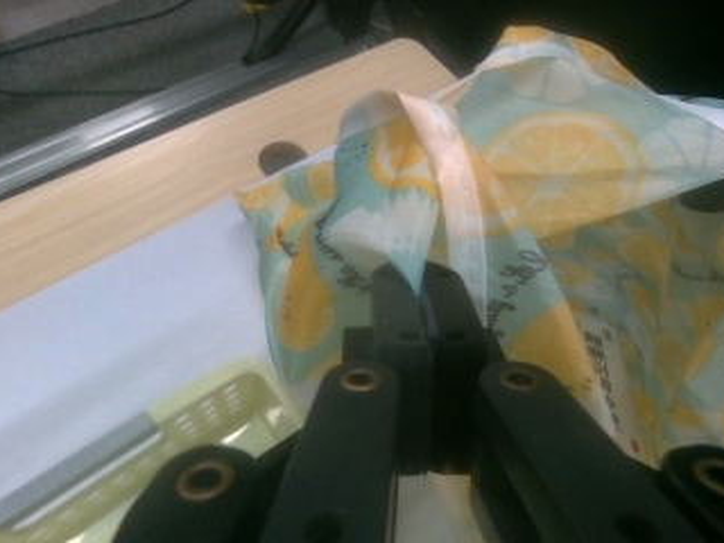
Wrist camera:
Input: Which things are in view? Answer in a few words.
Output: Gripper, patterned fabric, plastic basket, table, cables
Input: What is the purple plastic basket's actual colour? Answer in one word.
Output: Green
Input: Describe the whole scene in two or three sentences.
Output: A dark gripper is pinching a thin, citrus-patterned fabric item over a white surface with a light wood-grain edge. A pale green plastic basket sits at the lower left. Behind the table there is a metal rail, a grey floor and some dark cables.
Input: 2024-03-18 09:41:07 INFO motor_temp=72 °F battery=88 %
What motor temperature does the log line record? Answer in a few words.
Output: 72 °F
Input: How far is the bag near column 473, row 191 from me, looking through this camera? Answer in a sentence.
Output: In camera coordinates, the bag near column 473, row 191 has a depth of 11.0 centimetres.
